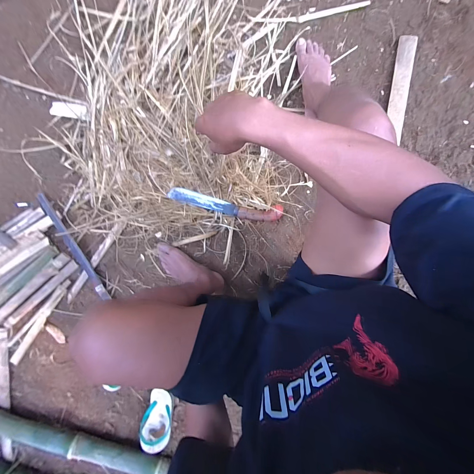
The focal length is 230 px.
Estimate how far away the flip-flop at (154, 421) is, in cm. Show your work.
Opposite edges: (161, 389), (152, 454)
Physical size ≈ 23.7 cm
Size in pixels = √((161 − 152)² + (454 − 389)²) = 66 px
Distance = focal length × physical size / size in pixels = 230 × 23.7 / 66 = 82.6 cm
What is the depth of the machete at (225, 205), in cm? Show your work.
Opposite edges: (166, 195), (282, 215)
Physical size ≈ 35.3 cm
Size in pixels = √((282 − 166)² + (215 − 195)²) = 118 px
Distance = focal length × physical size / size in pixels = 230 × 35.3 / 118 = 68.8 cm
